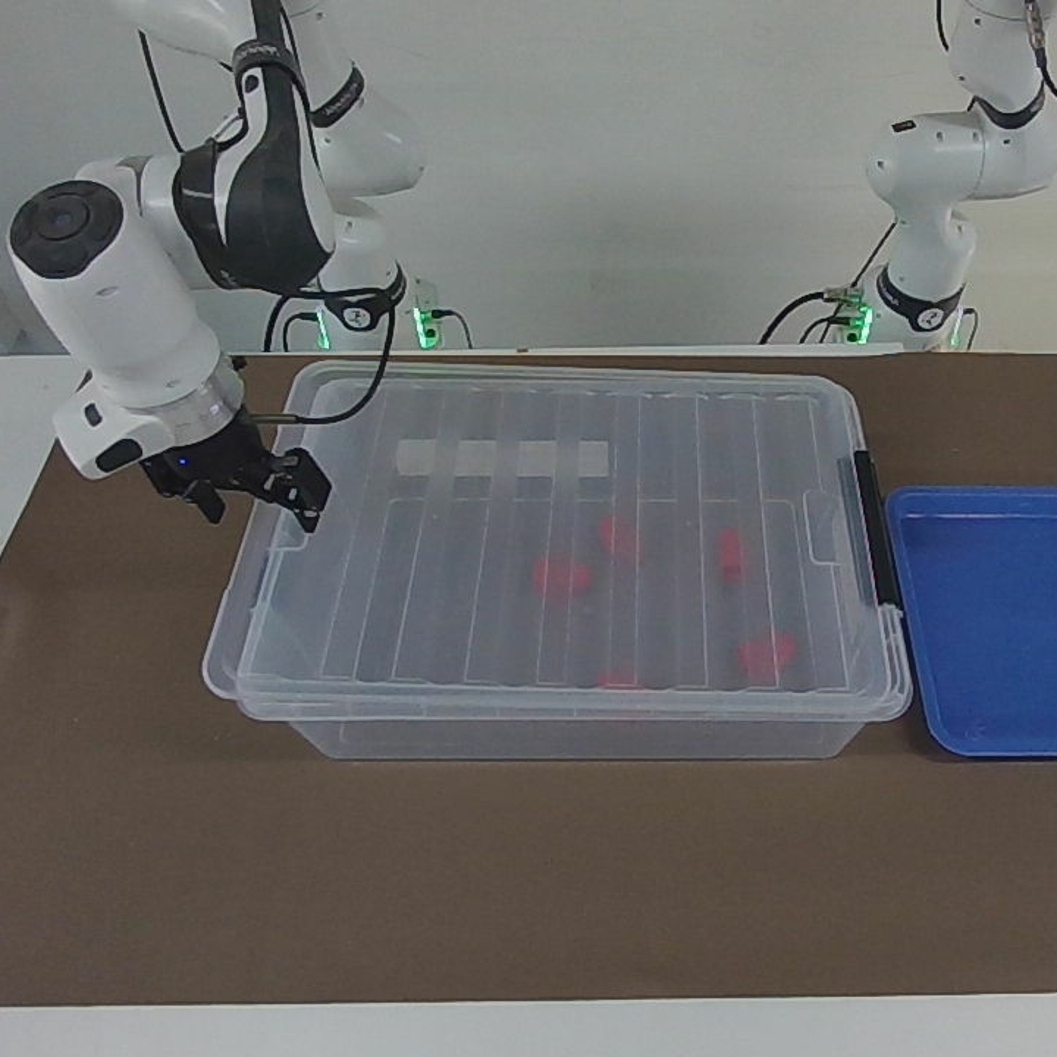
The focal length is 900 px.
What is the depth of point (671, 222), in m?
1.81
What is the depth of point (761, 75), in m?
1.56
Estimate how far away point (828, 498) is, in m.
0.90
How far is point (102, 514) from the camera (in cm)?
107.3
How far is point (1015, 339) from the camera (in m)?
2.11
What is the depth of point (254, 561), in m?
0.82
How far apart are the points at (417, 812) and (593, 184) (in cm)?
127.4
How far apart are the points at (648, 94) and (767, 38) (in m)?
0.22
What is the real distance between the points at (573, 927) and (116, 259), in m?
0.65
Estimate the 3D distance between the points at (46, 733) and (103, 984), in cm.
26.8
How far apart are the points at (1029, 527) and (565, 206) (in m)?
1.12
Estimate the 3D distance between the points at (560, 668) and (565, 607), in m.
0.06
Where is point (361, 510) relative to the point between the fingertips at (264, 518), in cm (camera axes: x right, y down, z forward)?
8.3, -0.9, 2.4
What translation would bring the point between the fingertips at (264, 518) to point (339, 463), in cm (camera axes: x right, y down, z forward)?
4.9, -5.6, 6.2
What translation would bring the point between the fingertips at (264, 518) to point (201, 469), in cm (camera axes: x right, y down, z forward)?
0.7, -3.8, -13.4
